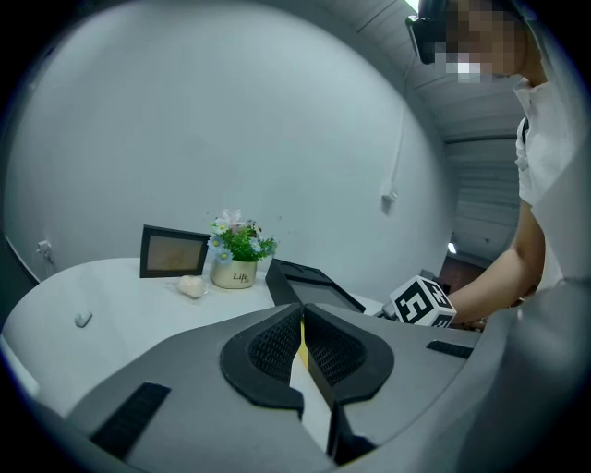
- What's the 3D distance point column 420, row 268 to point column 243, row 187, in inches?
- 65.2 in
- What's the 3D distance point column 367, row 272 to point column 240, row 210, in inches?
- 30.0 in
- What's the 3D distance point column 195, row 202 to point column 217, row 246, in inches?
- 9.6 in
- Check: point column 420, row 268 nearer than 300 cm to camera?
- yes
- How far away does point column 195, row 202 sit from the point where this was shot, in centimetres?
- 39.3 cm
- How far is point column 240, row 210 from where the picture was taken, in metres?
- 0.456 m
